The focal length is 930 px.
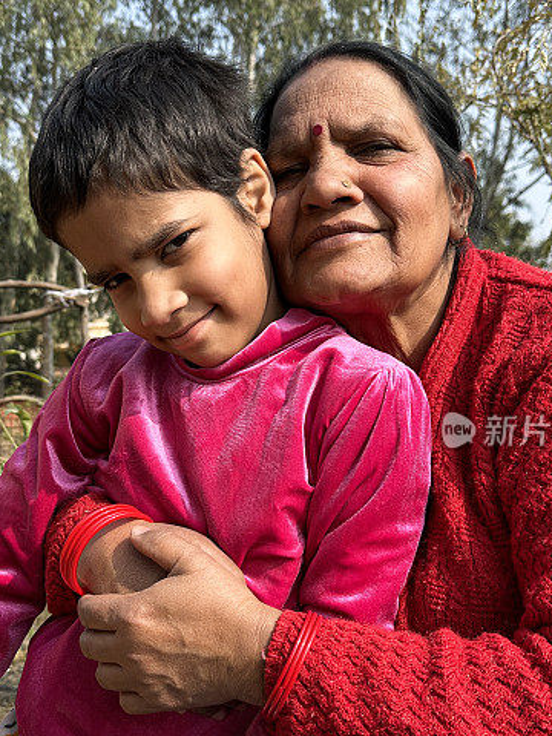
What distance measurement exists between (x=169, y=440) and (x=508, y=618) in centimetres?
58

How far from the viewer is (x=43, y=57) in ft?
64.6

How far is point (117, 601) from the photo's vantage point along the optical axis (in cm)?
129

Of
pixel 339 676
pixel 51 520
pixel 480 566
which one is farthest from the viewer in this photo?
pixel 51 520

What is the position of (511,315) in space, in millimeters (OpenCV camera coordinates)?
(366, -81, 1469)

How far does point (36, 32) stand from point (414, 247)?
19234 millimetres

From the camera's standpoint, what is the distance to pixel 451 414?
145 centimetres

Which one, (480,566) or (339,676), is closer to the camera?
(339,676)

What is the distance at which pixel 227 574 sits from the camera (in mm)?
1272

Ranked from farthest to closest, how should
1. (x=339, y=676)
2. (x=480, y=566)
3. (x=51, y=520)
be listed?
(x=51, y=520)
(x=480, y=566)
(x=339, y=676)

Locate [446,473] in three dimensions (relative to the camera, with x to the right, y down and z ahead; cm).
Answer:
(26, 16, 140)

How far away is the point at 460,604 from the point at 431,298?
526 millimetres

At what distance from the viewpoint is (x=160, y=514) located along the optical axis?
1.50 meters

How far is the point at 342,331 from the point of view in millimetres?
1544

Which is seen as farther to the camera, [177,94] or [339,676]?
[177,94]

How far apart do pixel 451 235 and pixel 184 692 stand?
907mm

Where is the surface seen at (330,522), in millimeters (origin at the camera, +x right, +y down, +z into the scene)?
(78, 220, 1321)

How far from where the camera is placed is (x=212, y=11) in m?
20.4

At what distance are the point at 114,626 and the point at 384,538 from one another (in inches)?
15.7

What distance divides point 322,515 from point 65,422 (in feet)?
1.78

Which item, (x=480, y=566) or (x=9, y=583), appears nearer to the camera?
(x=480, y=566)

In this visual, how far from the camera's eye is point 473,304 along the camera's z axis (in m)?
1.54

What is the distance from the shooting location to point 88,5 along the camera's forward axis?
19.0 metres
